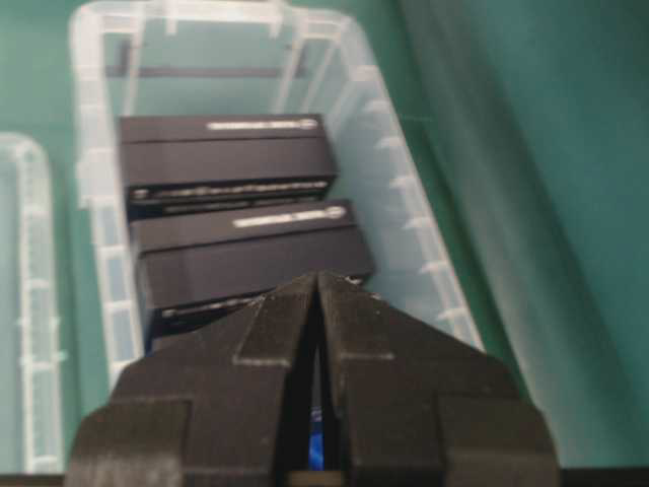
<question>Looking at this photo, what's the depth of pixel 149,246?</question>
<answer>37.6 centimeters</answer>
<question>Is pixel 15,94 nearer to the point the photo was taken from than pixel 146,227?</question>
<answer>nope</answer>
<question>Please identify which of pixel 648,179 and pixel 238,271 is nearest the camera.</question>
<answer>pixel 238,271</answer>
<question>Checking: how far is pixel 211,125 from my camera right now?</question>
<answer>43.0 centimeters</answer>
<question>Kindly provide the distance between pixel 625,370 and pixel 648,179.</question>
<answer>14.7 centimeters</answer>
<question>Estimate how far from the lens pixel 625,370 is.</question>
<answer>50.7 centimeters</answer>
